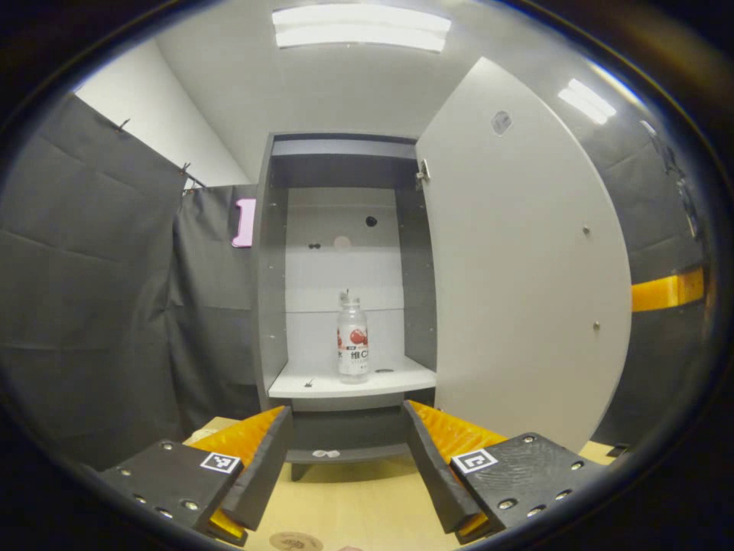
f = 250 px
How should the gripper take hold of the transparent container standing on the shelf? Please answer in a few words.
Gently, around its sides, keeping it upright.
the depth at the surface at [353, 116]?
~212.5 cm
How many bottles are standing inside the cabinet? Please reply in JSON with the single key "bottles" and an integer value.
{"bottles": 1}
Quick one: depth of the door at pixel [525, 268]?
~25.4 cm
distance from the surface at [501, 263] to the door at pixel [525, 268]?
~4.8 cm
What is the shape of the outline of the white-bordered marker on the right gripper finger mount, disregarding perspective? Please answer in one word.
Square
